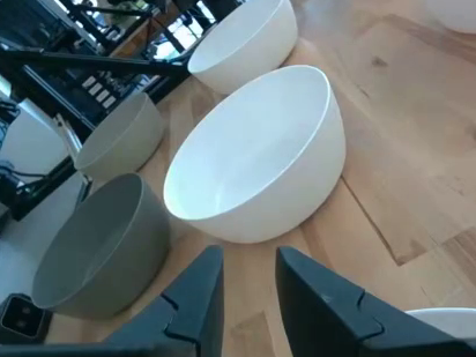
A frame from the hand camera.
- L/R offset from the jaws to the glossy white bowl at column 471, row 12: 6.4 inches to the right
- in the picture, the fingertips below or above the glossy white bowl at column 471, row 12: below
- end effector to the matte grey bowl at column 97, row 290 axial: 6.7 inches
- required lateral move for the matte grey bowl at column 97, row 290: left
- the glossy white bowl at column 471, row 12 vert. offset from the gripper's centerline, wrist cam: 3.4 inches up
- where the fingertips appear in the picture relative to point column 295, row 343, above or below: above
